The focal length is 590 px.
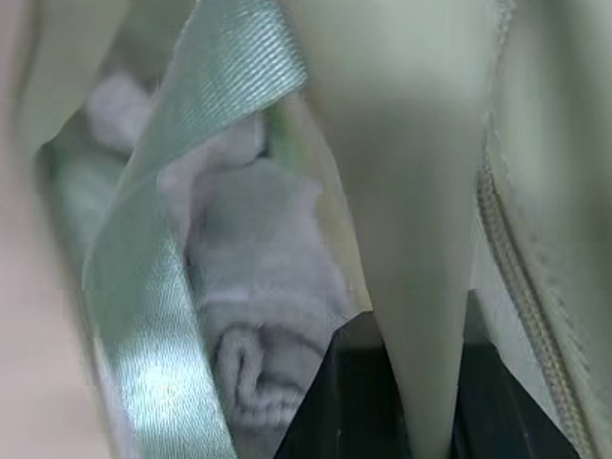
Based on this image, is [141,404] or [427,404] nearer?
[427,404]

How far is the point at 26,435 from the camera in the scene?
17.1 centimetres

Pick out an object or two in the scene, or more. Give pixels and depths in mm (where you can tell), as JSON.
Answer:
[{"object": "webbing strap", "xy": [171, 268], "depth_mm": 114}, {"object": "zipper track", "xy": [528, 313]}]

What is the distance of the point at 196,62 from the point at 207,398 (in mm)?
65

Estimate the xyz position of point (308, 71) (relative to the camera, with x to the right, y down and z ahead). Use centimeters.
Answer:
(0.0, -1.8, 6.7)

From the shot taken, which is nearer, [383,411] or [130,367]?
[383,411]

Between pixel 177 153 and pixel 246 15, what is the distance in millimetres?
22

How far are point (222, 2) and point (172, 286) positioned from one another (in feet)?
0.19

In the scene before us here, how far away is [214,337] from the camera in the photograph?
126mm

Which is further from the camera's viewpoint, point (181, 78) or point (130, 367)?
point (130, 367)

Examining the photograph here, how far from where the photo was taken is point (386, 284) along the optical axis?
0.06 meters

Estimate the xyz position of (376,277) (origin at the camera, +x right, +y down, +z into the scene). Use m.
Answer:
(0.008, 0.005, 0.064)

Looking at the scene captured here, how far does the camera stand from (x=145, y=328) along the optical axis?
0.373 feet

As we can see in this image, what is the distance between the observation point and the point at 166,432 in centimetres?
11.2

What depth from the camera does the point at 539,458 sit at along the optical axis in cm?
5.8

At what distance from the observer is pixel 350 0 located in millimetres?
65

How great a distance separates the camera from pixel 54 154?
169mm
